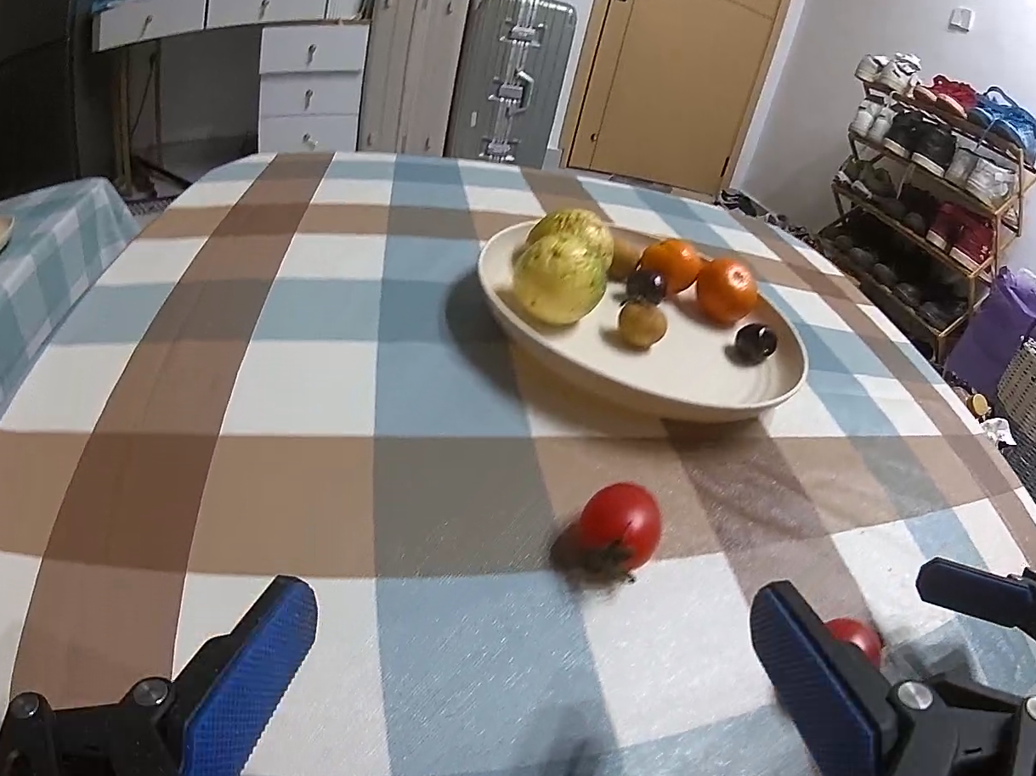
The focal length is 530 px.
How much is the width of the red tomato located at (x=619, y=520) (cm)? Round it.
3 cm.
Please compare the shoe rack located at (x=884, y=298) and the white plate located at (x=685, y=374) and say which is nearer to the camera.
The white plate.
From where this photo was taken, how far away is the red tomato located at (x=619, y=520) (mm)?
167 mm.
